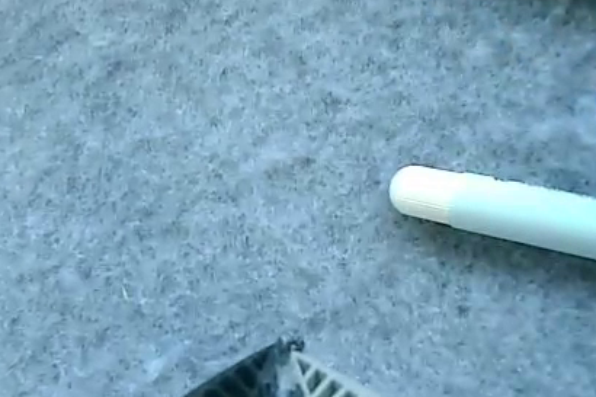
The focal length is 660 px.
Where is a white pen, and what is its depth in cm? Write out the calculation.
Pixel: (508, 215)
Opposite edges: (523, 243), (536, 186)
Span in pixels = sqrt((536 - 523)**2 + (243 - 186)**2) = 58 px
Physical span ~ 1.2 cm
Distance from the camera = focal length * physical span / span in pixels = 660 * 1.2 / 58 = 13.7 cm
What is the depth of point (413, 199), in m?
0.143
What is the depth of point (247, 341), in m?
0.160
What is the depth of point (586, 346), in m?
0.134
